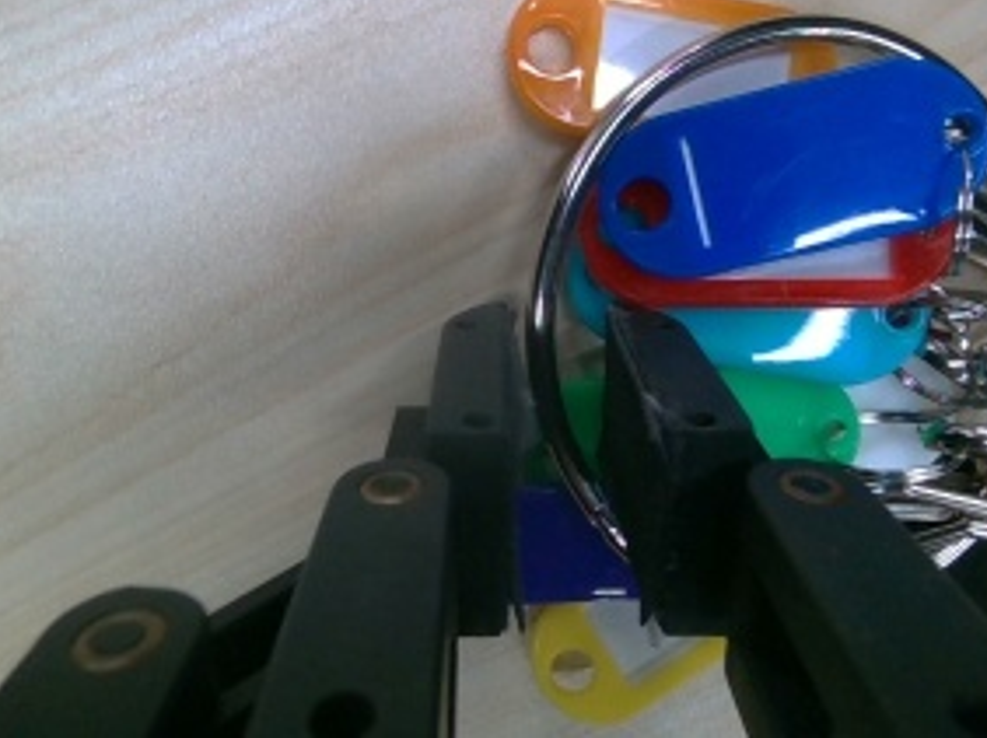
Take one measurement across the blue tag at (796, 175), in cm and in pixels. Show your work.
True span ≈ 1.8 cm
Edge pixels: (778, 90), (813, 250)
Span in the image = √((813 − 778)² + (250 − 90)²) = 164 px
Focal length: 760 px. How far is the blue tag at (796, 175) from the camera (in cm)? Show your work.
Depth = focal length × true span / span in the image = 760 × 1.8 / 164 = 8.3 cm
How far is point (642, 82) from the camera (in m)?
0.10
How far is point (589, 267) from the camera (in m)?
0.09
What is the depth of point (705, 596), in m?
0.07
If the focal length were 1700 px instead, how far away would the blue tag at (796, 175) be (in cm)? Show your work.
Depth = focal length × true span / span in the image = 1700 × 1.8 / 164 = 18.7 cm
